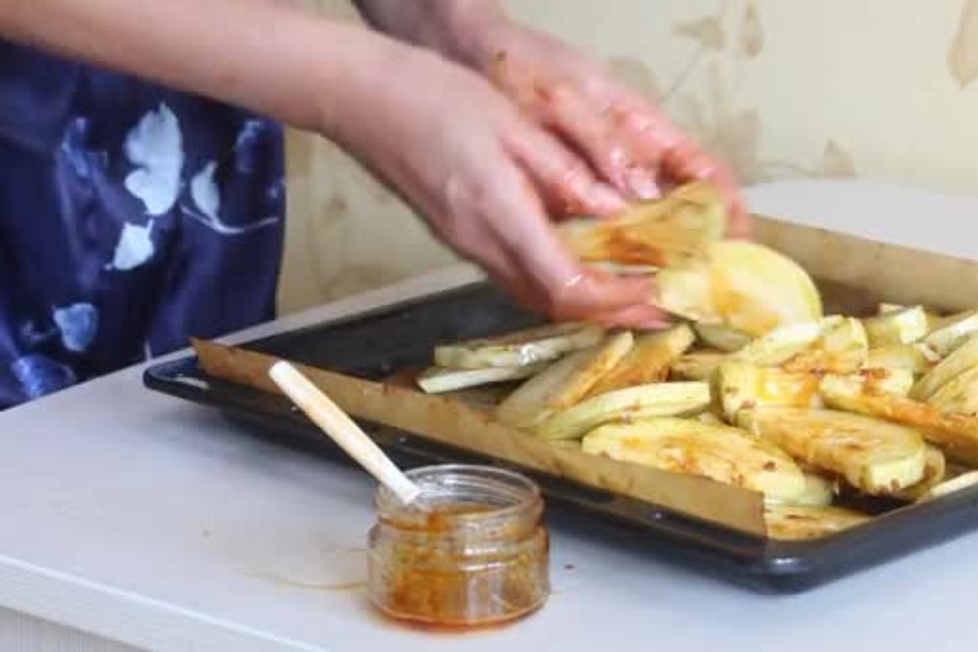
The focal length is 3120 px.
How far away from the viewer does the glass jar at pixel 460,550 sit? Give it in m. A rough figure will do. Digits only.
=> 1.2
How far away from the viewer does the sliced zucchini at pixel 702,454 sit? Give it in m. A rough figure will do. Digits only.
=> 1.3
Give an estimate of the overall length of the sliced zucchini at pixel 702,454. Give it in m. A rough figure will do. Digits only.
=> 0.1
